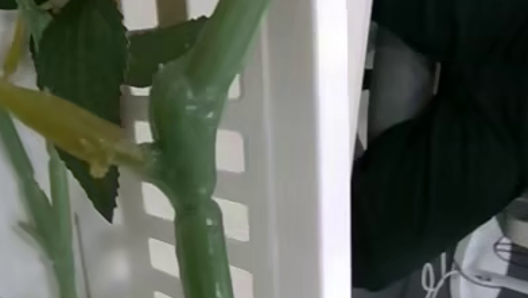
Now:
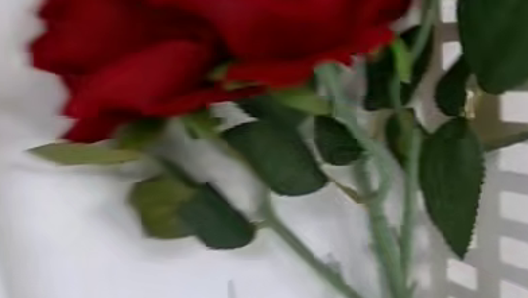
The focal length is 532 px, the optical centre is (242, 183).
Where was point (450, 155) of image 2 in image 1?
[72, 39]
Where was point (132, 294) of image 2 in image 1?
out of view
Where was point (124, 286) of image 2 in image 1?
out of view
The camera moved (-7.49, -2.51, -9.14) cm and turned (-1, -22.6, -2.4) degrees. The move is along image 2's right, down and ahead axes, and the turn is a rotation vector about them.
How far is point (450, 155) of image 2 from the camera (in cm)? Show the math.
Match in image 1: (72, 39)
Lens distortion: small
Corrected for the turn = (72, 39) rotated by (1, 22.6, 2.4) degrees = (293, 33)
Disparity in x = 293 - 450 = -157 px
Pixels from centre = 293 - 242 = 51 px
Depth = (focal length × move right - pixels from centre × move ahead) / disparity = (532 × (-7.49) - 51 × (-9.14)) / (-157) = (-3984.68 - (-466.14)) / (-157) = -3518.54 / (-157) = 22.4 cm
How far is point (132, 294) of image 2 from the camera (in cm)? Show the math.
Match in image 1: out of view, so can't triangulate
Depth ≈ 27.2 cm
